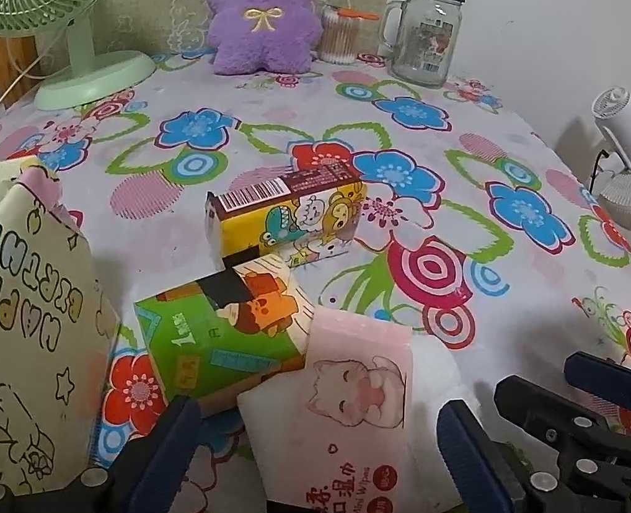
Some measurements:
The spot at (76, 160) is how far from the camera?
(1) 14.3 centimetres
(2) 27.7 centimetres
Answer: 2
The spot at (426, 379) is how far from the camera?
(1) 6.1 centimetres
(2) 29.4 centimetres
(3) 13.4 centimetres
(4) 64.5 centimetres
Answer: 3
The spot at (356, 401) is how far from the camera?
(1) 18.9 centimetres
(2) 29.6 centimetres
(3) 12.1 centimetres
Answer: 3
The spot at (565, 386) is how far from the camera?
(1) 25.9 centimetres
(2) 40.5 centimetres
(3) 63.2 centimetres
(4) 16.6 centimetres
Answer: 4
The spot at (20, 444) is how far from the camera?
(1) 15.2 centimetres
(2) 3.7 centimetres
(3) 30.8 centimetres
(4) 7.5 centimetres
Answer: 4
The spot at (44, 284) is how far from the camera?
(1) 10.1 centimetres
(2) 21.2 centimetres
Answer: 1
